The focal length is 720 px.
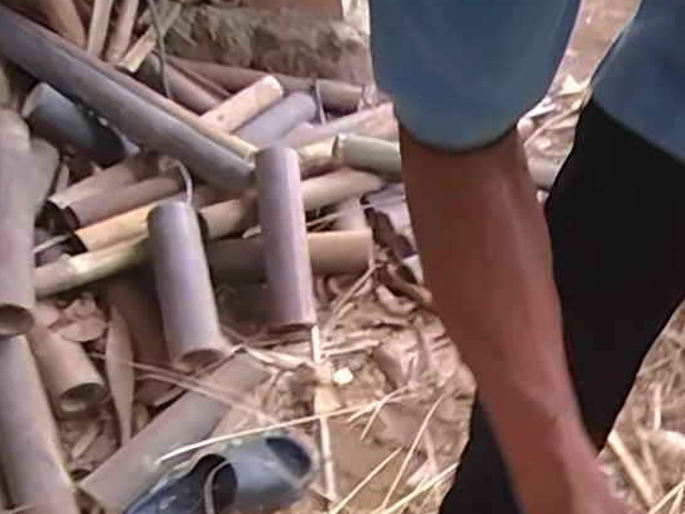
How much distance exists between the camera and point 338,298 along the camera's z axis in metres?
1.325

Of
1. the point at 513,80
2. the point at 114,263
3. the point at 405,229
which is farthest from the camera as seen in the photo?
the point at 405,229

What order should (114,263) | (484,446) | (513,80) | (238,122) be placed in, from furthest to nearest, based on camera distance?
(238,122) > (114,263) > (484,446) > (513,80)

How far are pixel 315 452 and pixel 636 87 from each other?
74.1 cm

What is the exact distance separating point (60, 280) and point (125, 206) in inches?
8.10

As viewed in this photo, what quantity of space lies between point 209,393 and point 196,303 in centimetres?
15.0

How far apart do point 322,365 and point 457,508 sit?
1.571ft

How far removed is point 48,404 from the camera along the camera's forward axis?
1.065 meters

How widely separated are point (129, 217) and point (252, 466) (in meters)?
0.547

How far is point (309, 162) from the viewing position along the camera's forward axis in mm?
1502

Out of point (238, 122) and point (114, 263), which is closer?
point (114, 263)

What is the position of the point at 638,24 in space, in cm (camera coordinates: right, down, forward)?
(21.7, -16.8, 52.6)

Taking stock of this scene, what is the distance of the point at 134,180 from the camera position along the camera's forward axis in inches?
55.82

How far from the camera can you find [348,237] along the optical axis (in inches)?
53.82

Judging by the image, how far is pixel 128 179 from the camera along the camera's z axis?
4.645 ft

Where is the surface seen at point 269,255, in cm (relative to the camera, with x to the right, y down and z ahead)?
(-12.9, 0.1, 132.4)

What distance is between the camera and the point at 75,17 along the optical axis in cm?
162.2

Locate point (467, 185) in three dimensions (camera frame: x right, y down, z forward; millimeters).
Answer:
(73, -40, 414)

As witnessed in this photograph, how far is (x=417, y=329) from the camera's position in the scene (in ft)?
4.174

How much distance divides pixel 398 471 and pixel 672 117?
723 mm

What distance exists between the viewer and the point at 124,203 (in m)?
1.357

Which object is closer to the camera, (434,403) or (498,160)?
(498,160)
